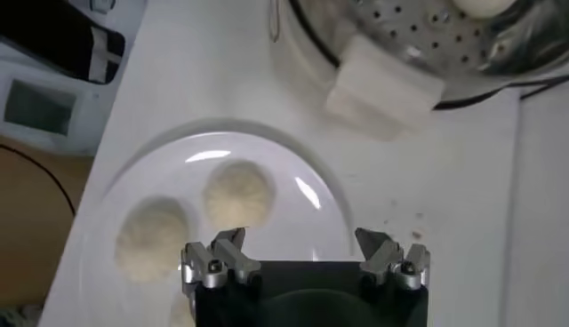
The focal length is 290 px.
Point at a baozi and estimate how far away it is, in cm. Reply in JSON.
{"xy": [236, 193], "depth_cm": 37.8}
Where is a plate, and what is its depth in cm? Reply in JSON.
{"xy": [293, 222], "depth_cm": 38.6}
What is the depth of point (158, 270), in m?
0.353
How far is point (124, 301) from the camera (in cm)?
34.1
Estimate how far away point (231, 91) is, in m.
0.399
